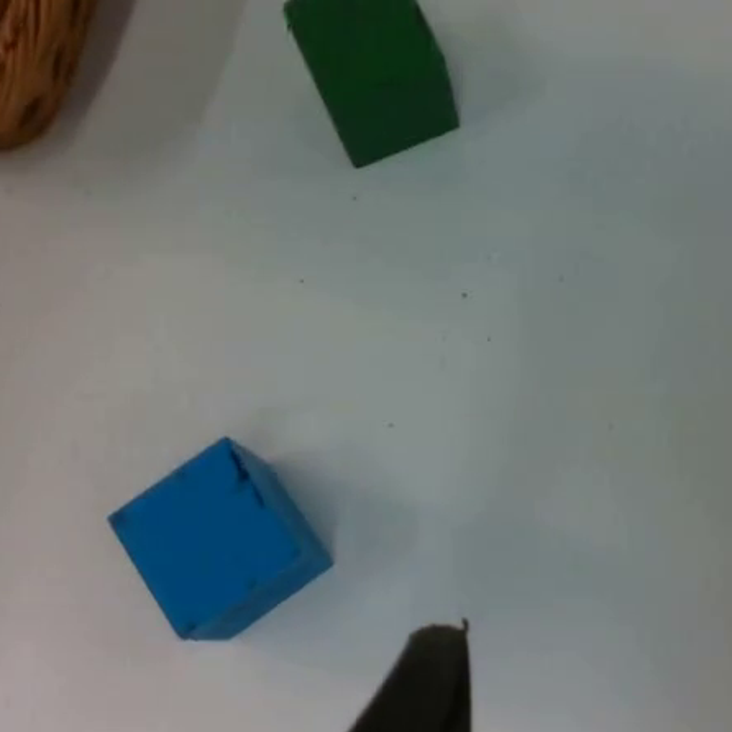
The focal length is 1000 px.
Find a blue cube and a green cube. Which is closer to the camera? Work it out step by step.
Blue cube: pixel (220, 539), depth ≈ 34.0 cm
Green cube: pixel (370, 74), depth ≈ 37.9 cm
Comparison: 34.0 < 37.9
Closer to the camera: blue cube
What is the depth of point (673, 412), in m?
0.39
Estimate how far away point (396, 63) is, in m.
0.38
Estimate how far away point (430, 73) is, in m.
0.38
